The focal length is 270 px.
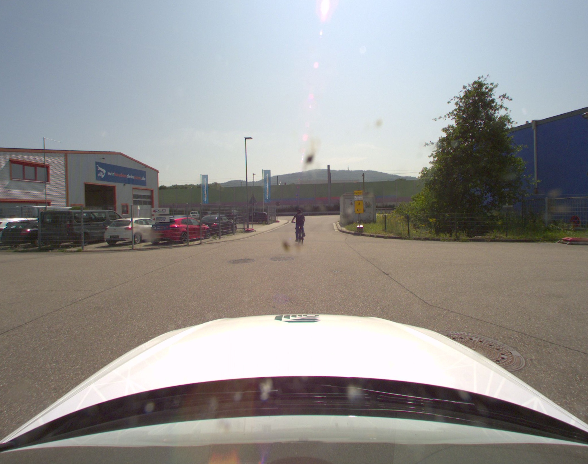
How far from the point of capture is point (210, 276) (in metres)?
6.52

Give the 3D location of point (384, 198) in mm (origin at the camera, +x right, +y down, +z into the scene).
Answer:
(19576, -7289, 58114)

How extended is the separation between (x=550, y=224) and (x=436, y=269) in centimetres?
1196

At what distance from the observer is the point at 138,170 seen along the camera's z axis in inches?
1409

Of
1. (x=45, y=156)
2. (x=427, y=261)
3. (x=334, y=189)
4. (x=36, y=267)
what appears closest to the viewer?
(x=427, y=261)

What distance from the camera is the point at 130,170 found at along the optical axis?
3438cm

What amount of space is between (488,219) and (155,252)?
17751 millimetres

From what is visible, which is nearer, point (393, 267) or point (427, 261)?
point (393, 267)

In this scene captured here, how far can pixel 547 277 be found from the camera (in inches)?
239

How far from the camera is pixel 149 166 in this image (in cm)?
3782

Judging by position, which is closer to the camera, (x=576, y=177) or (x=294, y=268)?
(x=294, y=268)

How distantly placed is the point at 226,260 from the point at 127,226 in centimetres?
910

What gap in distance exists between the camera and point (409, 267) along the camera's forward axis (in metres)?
7.26

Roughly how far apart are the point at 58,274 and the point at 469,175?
771 inches

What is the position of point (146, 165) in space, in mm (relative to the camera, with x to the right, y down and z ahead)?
(-20583, -9271, 37351)

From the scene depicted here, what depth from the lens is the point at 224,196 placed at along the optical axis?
209ft

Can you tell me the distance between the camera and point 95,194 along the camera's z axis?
41430 millimetres

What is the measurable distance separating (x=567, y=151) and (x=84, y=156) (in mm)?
40070

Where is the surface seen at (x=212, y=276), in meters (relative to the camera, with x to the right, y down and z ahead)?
(-1.92, 1.02, 6.53)

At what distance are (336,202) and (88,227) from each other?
49.7m

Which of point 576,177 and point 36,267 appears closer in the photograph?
point 36,267

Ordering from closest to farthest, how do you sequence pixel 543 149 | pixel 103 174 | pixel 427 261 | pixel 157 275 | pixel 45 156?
pixel 157 275, pixel 427 261, pixel 543 149, pixel 45 156, pixel 103 174

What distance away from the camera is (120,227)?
14345 millimetres
